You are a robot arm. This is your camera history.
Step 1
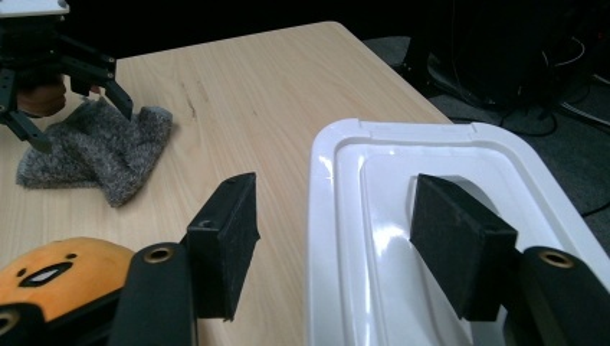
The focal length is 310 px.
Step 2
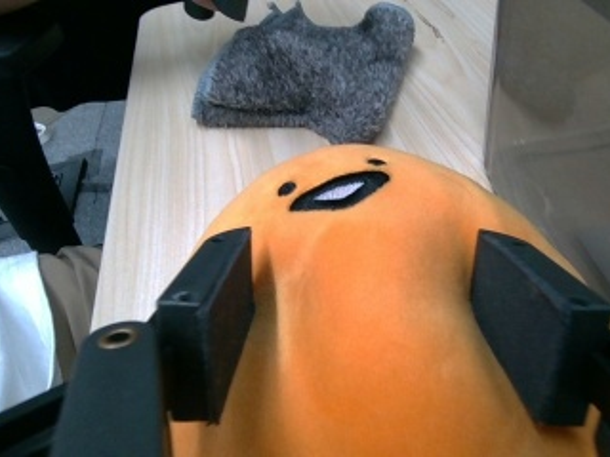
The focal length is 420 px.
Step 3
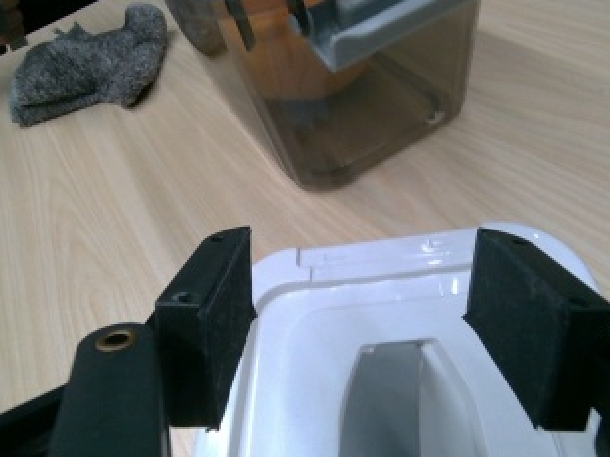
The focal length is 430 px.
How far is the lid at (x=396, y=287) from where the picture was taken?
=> 203 mm
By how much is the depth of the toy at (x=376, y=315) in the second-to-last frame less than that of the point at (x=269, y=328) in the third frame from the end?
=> 179 mm
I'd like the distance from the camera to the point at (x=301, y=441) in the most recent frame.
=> 163 mm
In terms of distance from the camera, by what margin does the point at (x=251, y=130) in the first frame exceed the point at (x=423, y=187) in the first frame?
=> 331 mm
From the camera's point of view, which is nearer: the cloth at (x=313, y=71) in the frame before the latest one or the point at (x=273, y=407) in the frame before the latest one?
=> the point at (x=273, y=407) in the frame before the latest one
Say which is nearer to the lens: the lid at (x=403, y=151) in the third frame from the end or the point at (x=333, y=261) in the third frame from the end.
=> the point at (x=333, y=261) in the third frame from the end
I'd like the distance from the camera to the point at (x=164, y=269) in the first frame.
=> 60 mm
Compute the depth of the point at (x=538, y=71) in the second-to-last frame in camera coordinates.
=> 154 mm
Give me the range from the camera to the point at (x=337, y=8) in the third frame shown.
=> 169 mm
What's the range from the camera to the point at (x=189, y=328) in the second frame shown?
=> 69 mm
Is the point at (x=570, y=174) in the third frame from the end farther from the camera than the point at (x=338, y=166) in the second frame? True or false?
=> true
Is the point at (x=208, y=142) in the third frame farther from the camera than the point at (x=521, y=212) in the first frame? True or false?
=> true
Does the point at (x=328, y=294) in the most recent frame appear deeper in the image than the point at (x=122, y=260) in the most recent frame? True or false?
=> false
